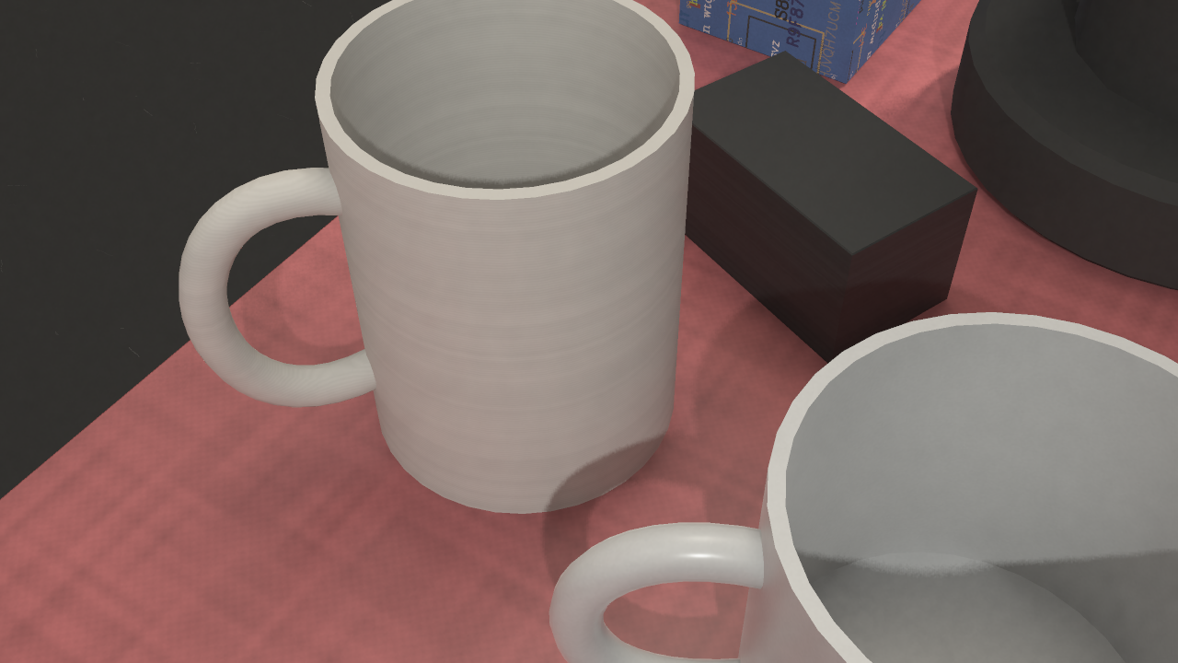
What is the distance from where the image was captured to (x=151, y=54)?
2.026 m

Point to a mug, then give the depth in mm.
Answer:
[487, 284], 248 mm

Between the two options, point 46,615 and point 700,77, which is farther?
point 700,77

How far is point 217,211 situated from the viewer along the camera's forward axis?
254mm

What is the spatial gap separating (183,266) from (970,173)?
0.240 metres

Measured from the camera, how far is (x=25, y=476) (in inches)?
57.24

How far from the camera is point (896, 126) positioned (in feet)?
1.329

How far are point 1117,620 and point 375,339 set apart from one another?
17.1 cm

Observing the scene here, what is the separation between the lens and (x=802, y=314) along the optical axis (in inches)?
13.22

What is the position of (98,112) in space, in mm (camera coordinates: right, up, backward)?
(-741, 330, -1922)

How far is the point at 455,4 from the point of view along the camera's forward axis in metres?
0.284

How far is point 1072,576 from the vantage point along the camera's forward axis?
0.275 m

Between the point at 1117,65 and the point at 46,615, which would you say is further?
the point at 1117,65

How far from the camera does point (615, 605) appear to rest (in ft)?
0.939

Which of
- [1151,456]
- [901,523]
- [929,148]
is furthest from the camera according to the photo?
[929,148]

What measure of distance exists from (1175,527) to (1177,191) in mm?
122

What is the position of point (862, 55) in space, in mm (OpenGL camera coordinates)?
(91, 91, -422)

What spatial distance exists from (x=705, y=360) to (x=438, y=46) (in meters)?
0.108
